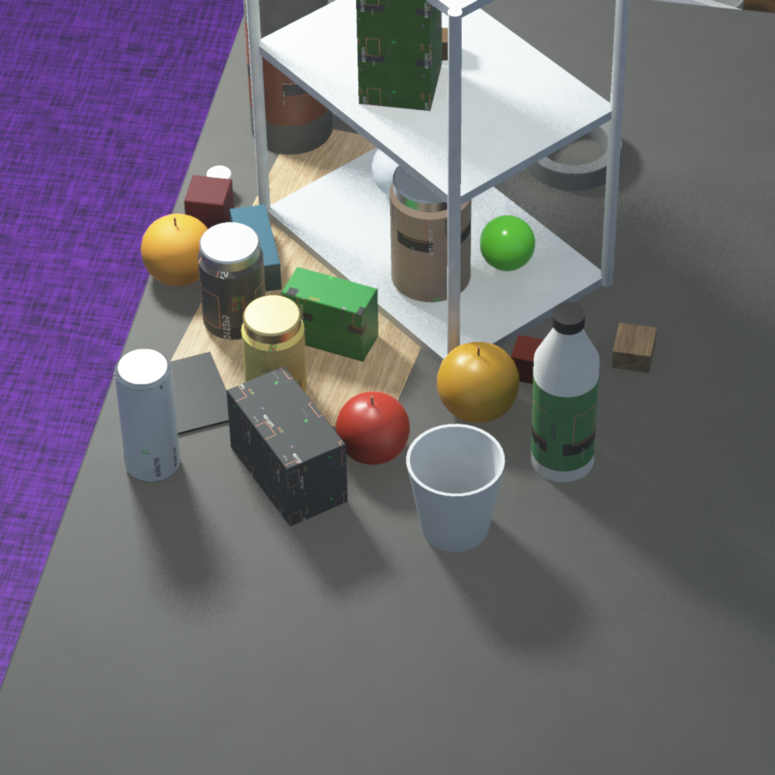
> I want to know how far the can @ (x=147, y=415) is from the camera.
Roughly 8.7ft.
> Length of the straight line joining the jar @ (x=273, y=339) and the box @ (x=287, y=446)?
Roughly 0.4ft.
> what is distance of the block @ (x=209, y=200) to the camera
Roughly 9.6ft.
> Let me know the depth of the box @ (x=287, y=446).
Roughly 8.7ft.
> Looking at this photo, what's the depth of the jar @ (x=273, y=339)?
Roughly 8.9ft.
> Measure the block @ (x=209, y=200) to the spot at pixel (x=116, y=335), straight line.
Roughly 3.3ft.
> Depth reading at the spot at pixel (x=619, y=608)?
Roughly 8.5ft.
